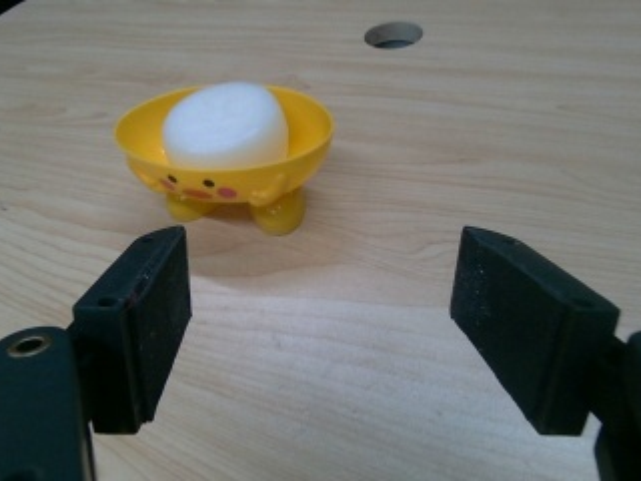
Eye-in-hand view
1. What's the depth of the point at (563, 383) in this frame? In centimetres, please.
7.4
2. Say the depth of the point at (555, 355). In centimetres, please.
7.4
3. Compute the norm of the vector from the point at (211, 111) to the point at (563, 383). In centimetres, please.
19.4
